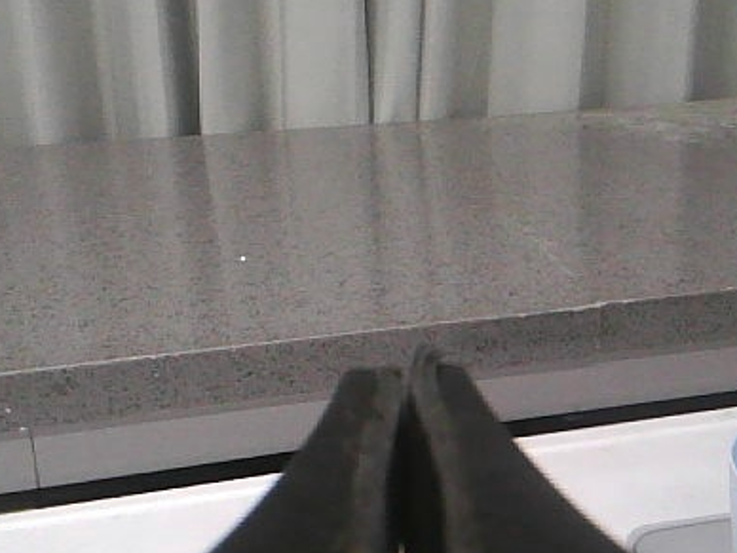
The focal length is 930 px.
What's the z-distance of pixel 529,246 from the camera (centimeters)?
73.5 centimeters
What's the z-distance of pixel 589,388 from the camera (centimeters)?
66.1 centimeters
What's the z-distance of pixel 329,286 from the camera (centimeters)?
67.1 centimeters
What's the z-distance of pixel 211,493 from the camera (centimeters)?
60.9 centimeters
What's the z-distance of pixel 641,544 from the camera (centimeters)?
48.9 centimeters
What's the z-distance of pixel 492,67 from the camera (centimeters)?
122.9 centimeters
